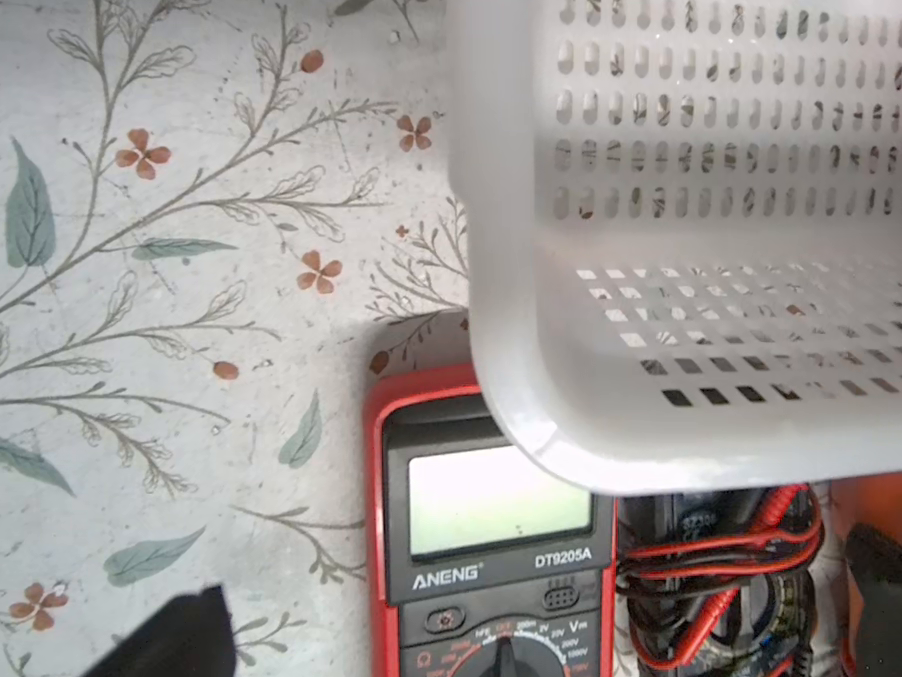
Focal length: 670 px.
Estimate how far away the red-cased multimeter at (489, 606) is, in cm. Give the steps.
True size ≈ 8.4 cm
Opposite edges: (372, 609), (613, 604)
Size in pixels = √((613 − 372)² + (609 − 604)²) = 241 px
Depth = focal length × true size / size in pixels = 670 × 8.4 / 241 = 23.4 cm
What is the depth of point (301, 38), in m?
0.215
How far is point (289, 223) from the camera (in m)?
0.221
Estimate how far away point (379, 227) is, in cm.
22.9
